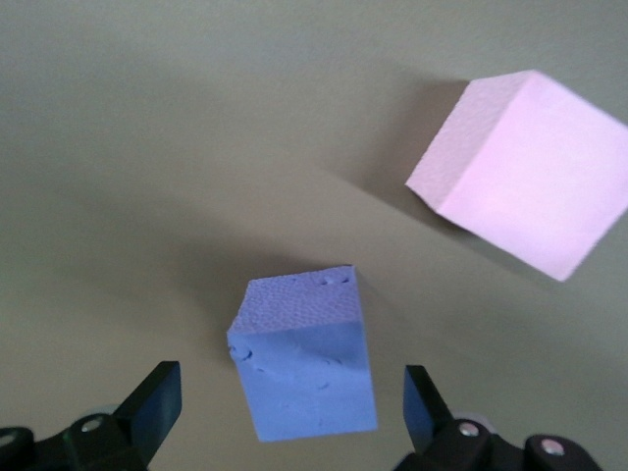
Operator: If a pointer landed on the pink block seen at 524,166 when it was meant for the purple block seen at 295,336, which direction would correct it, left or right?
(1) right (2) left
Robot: 2
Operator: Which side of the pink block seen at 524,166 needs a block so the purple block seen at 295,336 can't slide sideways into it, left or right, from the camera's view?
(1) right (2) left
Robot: 2
